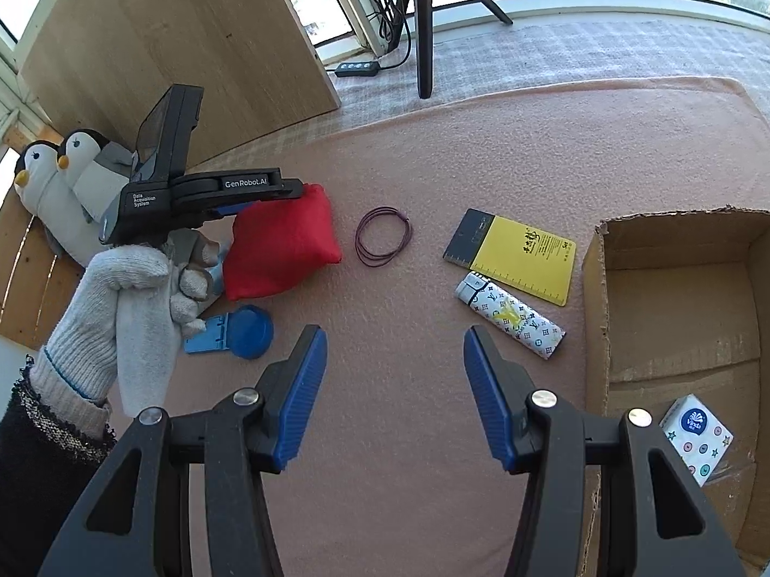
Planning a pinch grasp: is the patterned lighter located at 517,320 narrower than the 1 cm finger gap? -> No.
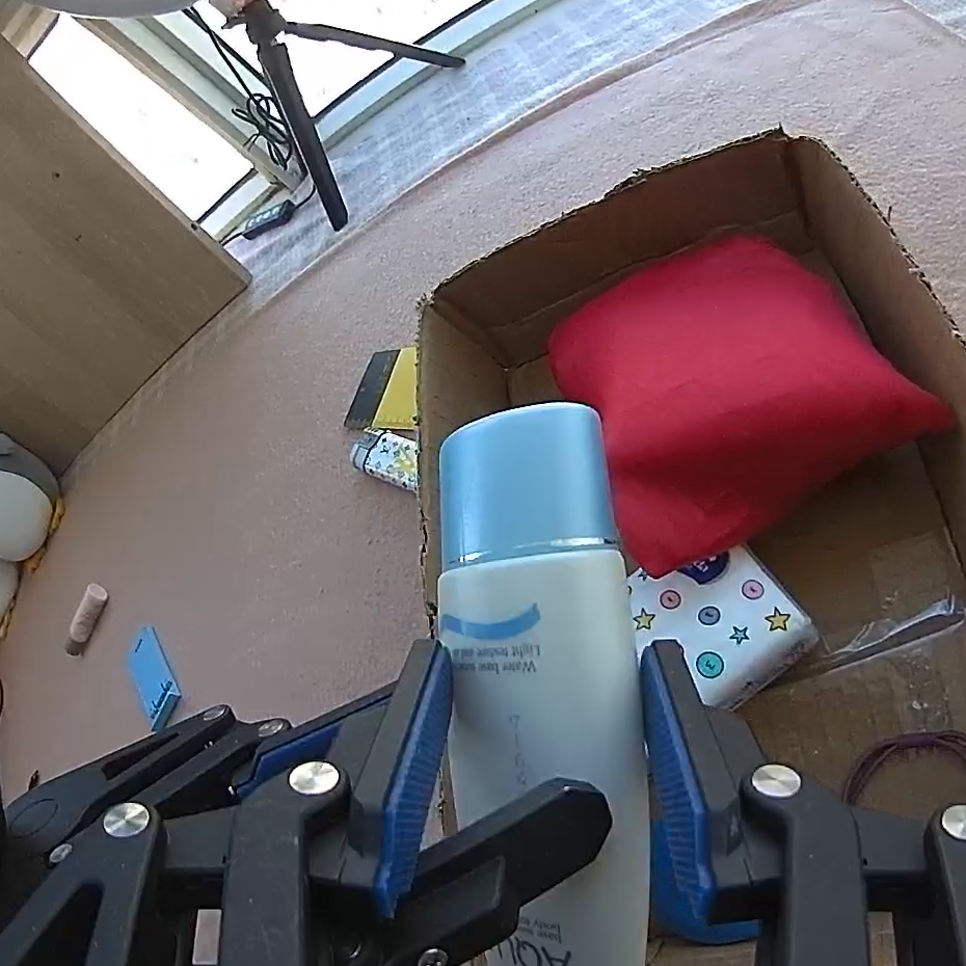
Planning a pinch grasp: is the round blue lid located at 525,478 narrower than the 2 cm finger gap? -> No.
